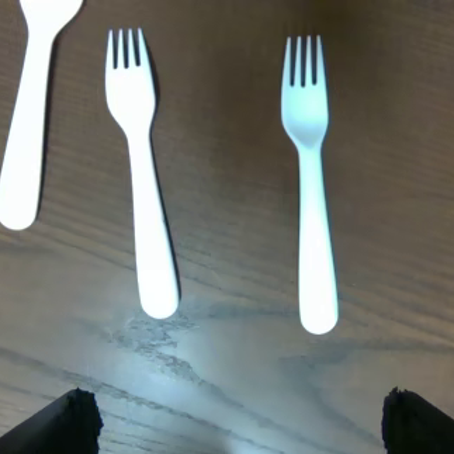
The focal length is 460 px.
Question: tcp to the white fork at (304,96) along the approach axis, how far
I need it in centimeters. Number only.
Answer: 18.7

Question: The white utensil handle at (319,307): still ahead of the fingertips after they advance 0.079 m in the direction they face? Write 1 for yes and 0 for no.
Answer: 1

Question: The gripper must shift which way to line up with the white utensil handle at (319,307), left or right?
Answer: right

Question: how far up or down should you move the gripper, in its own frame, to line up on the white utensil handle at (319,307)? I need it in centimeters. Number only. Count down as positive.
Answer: 7.1

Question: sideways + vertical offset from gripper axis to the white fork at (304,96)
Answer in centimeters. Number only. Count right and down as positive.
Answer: (3.6, -4.0)

